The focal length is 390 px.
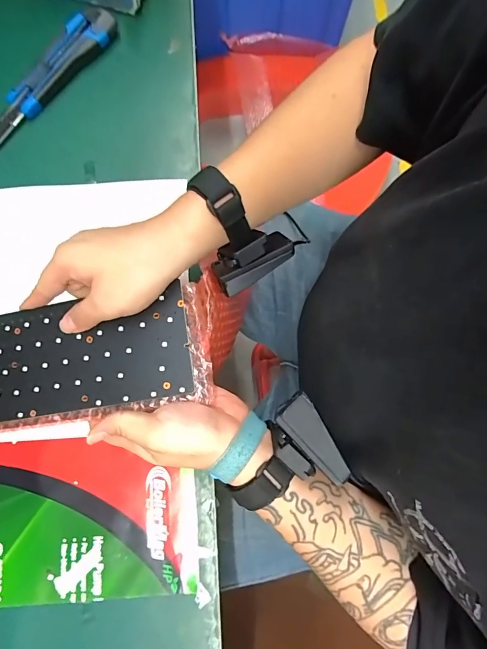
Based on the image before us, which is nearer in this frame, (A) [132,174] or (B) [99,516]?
(B) [99,516]

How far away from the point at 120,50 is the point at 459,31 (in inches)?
14.32

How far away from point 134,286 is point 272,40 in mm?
1159

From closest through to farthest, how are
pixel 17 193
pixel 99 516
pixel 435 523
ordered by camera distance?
pixel 435 523, pixel 99 516, pixel 17 193

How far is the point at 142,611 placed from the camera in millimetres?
317

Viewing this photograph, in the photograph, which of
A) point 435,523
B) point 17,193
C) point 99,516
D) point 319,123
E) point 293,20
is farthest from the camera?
point 293,20

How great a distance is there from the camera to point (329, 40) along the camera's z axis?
1126mm

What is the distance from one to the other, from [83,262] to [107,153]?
0.19 m

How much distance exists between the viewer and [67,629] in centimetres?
31.3

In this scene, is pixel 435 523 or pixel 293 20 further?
pixel 293 20

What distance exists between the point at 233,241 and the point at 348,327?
118 millimetres

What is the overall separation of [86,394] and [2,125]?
1.016 ft

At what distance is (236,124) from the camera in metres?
1.15

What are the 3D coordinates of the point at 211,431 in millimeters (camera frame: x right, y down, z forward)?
(-24, 78, 278)

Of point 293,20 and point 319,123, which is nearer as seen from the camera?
point 319,123

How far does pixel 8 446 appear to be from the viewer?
343 millimetres

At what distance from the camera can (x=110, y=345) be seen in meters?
0.32

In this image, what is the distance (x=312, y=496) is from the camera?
11.72 inches

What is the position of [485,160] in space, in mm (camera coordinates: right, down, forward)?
(110, -75, 181)

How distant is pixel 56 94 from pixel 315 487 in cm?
46.9

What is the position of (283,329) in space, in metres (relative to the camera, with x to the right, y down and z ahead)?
(0.054, 0.007, 0.526)

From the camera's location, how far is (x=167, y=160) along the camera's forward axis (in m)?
0.40

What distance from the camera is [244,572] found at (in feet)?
1.59
